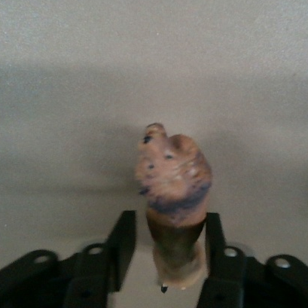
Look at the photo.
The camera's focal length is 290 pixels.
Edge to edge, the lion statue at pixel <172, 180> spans 1.1 inches.
